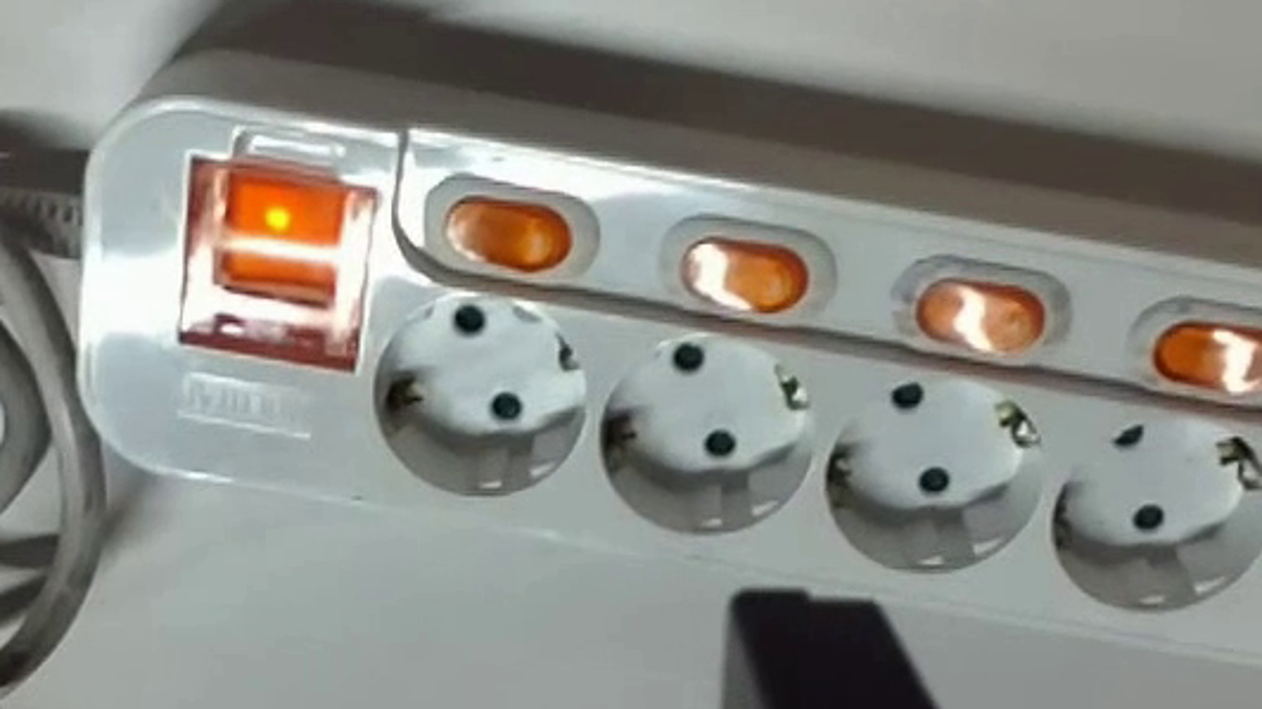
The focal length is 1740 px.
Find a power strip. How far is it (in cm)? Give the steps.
Position in the image: (931, 387)
Opposite edges: (919, 604), (993, 183)
Size in pixels = sqrt((993 - 919)^2 + (604 - 183)^2) = 427 px
Actual size ≈ 7.9 cm
Distance = focal length * actual size / size in pixels = 1740 * 7.9 / 427 = 32.2 cm
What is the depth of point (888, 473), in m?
0.336
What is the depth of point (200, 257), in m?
0.310
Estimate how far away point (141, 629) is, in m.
0.391
